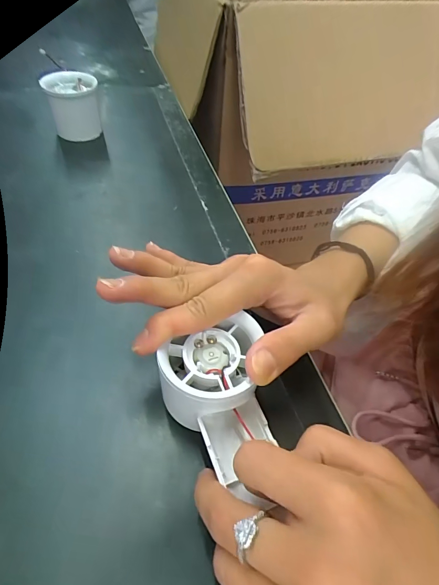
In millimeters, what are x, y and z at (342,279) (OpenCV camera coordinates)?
(82, -9, 235)

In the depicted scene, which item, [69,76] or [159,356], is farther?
[69,76]

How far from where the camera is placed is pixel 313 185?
58.2cm

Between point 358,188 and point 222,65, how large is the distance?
0.32 metres

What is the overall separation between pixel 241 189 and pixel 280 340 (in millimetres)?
421

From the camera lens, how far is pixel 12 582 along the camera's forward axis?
304 millimetres

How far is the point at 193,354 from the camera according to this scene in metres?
0.19

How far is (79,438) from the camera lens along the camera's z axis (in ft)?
1.29

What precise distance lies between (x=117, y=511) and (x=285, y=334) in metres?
0.32

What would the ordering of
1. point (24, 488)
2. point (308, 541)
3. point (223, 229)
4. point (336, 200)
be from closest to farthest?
point (308, 541) < point (223, 229) < point (24, 488) < point (336, 200)

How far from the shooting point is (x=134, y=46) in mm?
574

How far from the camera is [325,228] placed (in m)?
0.68

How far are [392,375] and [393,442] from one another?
5.7 cm

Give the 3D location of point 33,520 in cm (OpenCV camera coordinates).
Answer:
(-18.1, 22.1, 34.4)

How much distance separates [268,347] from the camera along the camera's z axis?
170 mm

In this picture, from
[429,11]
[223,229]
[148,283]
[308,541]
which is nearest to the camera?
[308,541]

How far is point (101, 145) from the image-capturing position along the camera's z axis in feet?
1.29

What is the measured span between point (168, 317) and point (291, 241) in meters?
0.54

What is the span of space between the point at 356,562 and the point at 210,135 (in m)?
0.49

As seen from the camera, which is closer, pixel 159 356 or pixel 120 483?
pixel 159 356

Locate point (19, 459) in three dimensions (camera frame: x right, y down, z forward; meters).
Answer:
(-0.206, 0.172, 0.363)

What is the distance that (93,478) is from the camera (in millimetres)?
382

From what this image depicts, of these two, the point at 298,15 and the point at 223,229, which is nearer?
the point at 223,229
